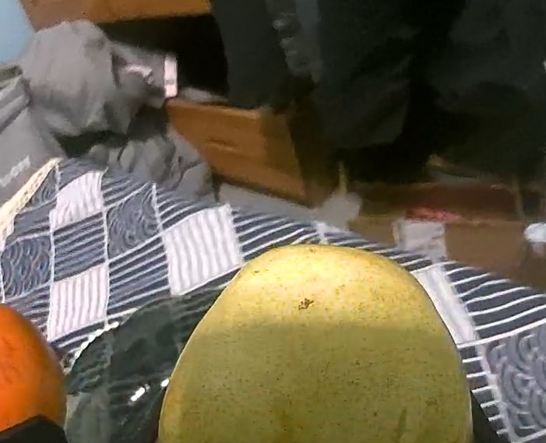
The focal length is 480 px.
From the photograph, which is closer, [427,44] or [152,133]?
[427,44]

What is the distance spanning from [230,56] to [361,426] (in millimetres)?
664

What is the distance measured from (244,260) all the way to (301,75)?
1.050ft

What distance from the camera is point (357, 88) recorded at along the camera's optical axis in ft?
1.765

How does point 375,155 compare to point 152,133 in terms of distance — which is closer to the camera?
point 375,155

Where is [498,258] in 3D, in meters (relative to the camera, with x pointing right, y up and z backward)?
(0.322, -0.048, -0.636)

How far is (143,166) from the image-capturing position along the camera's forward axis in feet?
3.123

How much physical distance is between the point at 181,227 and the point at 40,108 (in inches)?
20.77

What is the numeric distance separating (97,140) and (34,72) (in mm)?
192

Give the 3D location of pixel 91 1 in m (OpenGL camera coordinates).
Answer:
(-0.390, 0.473, -0.899)

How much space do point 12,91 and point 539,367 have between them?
2.271 ft

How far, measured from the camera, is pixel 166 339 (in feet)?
1.295

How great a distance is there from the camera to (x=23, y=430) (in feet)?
0.379

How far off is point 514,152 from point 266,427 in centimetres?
70.3

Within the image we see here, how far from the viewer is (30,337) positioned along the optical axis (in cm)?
13.9

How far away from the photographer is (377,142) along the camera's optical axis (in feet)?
1.919

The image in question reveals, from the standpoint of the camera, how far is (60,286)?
1.601ft

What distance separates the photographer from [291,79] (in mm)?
647

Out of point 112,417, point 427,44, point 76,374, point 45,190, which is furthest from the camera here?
point 45,190

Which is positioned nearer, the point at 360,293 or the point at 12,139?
the point at 360,293

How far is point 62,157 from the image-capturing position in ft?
2.222

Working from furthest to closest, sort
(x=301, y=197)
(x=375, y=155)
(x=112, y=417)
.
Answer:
(x=301, y=197), (x=375, y=155), (x=112, y=417)

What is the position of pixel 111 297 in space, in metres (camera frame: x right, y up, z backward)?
(-0.161, -0.072, -0.456)
